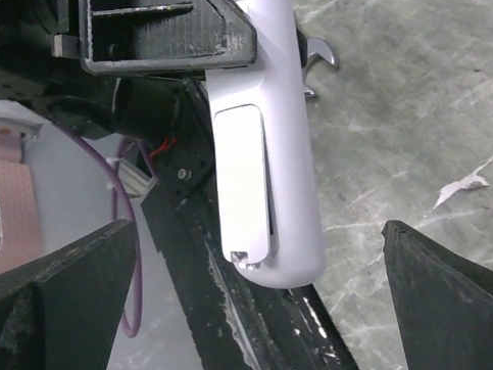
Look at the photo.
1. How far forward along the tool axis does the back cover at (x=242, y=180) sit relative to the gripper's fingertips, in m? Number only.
0.027
